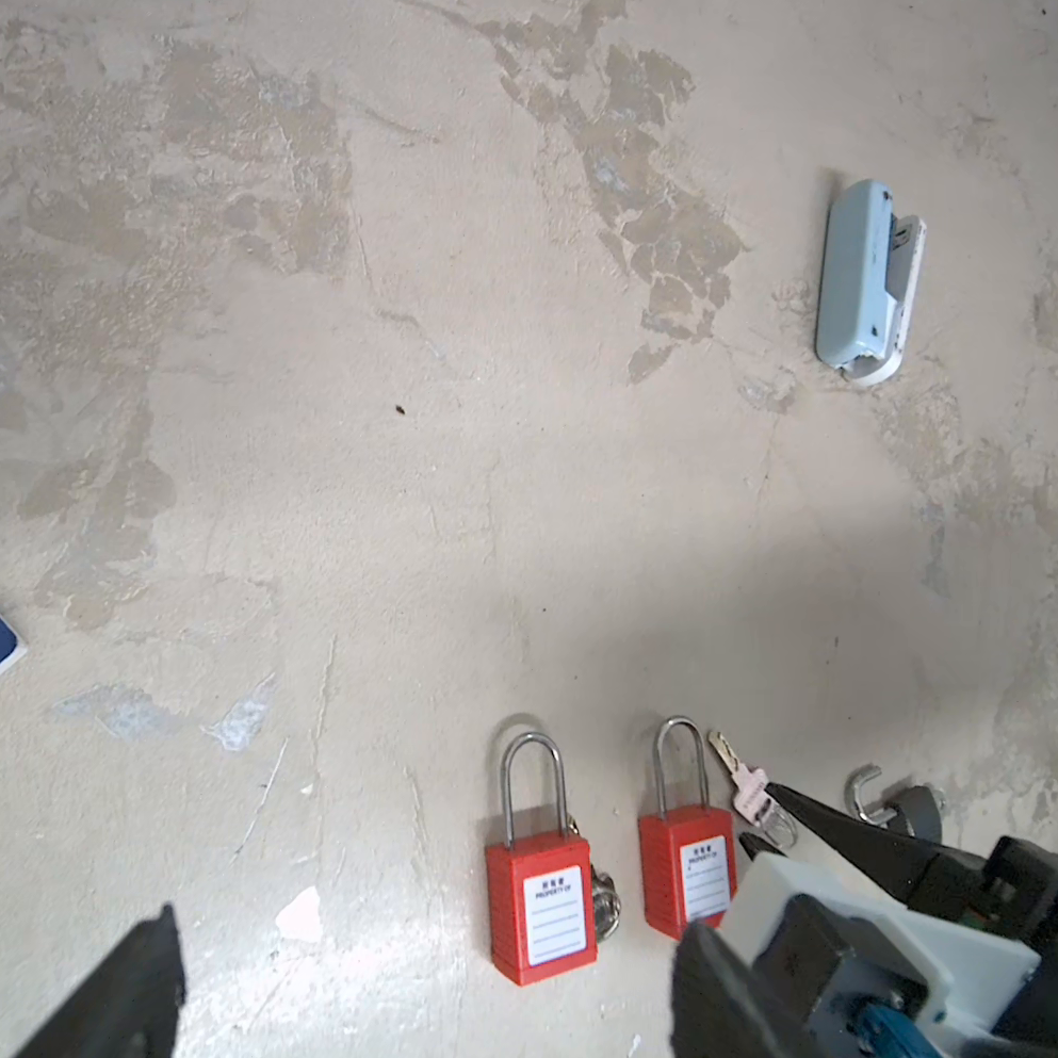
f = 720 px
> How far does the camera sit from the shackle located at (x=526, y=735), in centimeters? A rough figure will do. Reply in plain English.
The z-distance from the camera to the shackle located at (x=526, y=735) is 30 cm.
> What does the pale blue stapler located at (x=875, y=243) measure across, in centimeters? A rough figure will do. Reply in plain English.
From the image, the width of the pale blue stapler located at (x=875, y=243) is estimated at 5 cm.
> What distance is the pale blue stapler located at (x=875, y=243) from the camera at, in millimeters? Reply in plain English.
The depth of the pale blue stapler located at (x=875, y=243) is 398 mm.
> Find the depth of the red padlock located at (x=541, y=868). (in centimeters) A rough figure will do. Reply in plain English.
The camera is separated from the red padlock located at (x=541, y=868) by 28 cm.
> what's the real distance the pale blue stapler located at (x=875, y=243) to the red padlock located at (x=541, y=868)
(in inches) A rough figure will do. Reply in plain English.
From the pale blue stapler located at (x=875, y=243) to the red padlock located at (x=541, y=868) it is 14 in.
